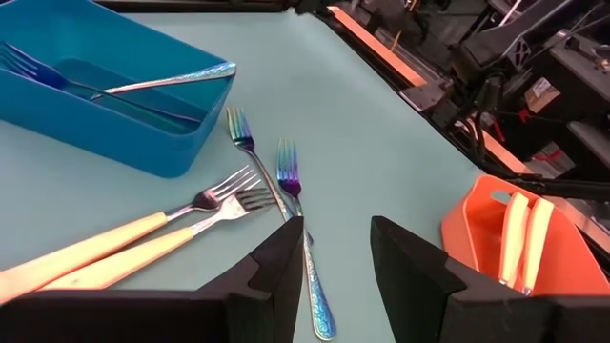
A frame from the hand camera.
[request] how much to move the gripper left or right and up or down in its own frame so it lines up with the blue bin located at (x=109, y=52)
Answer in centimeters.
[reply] In the gripper frame, pointing the fingers straight at the blue bin located at (x=109, y=52) calls for a shift of 22.6 centimeters left and 6.6 centimeters up.
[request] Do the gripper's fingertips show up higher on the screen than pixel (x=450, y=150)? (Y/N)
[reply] N.
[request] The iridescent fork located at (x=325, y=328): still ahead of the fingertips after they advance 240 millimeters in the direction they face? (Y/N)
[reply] N.
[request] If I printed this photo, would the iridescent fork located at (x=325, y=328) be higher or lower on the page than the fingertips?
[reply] In the photo, the iridescent fork located at (x=325, y=328) appears lower than the fingertips.
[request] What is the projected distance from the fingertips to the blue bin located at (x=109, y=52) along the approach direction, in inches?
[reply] 10.1 inches more.
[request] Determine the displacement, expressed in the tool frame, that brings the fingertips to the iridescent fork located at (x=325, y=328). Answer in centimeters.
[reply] You'd move 0.4 centimeters right, 15.0 centimeters down and 9.8 centimeters forward.
